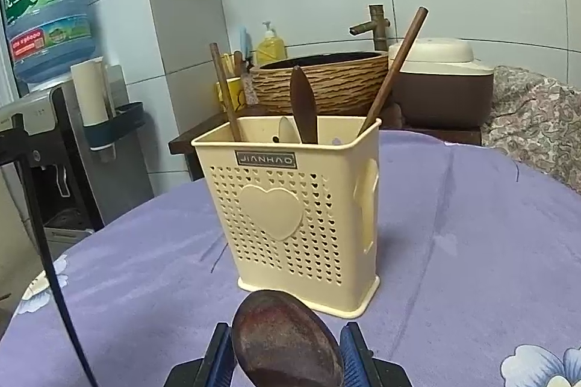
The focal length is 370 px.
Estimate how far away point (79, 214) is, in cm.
93.3
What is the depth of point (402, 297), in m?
0.318
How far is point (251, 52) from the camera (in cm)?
117.8
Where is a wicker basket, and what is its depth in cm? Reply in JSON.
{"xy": [345, 85], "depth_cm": 78.6}
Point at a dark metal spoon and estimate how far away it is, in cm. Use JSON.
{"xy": [288, 351], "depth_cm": 11.2}
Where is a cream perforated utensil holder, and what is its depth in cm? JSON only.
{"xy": [294, 207], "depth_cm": 27.2}
